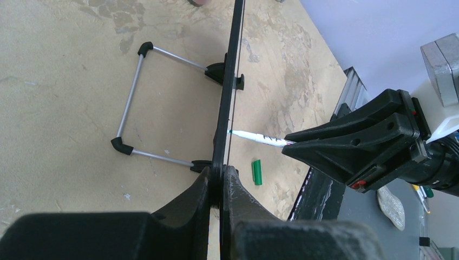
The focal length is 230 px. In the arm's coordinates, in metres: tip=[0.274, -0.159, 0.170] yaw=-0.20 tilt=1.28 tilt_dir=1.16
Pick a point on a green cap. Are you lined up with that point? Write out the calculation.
Green cap: at (257, 162)
Going straight down, the gripper lands at: (144, 195)
Offset right in the image ≈ 0.175 m
Offset up in the image ≈ 0.066 m
Image right, in the arm's axes = (cos(yaw), sin(yaw)) = (cos(-0.20), sin(-0.20)) = (0.980, -0.199)
Image up, in the arm's axes = (-sin(yaw), cos(yaw)) = (0.199, 0.980)
Move = offset right × image right + offset up × image up = 0.175 × (0.980, -0.199) + 0.066 × (0.199, 0.980) = (0.185, 0.030) m
Goal = tip + move = (0.274, -0.159) + (0.185, 0.030) = (0.459, -0.129) m
Distance to move = √(0.185² + 0.030²) = 0.187 m
Lined up (within 0.02 m)? 0.187 ≥ 0.02, so no
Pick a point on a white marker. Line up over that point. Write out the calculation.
White marker: at (257, 137)
Going straight down, the gripper lands at: (144, 195)
Offset right in the image ≈ 0.096 m
Offset up in the image ≈ 0.065 m
Image right, in the arm's axes = (cos(yaw), sin(yaw)) = (cos(-0.20), sin(-0.20)) = (0.980, -0.199)
Image up, in the arm's axes = (-sin(yaw), cos(yaw)) = (0.199, 0.980)
Move = offset right × image right + offset up × image up = 0.096 × (0.980, -0.199) + 0.065 × (0.199, 0.980) = (0.107, 0.045) m
Goal = tip + move = (0.274, -0.159) + (0.107, 0.045) = (0.381, -0.114) m
Distance to move = √(0.107² + 0.045²) = 0.116 m
Already lined up (within 0.02 m)? 0.116 ≥ 0.02, so no
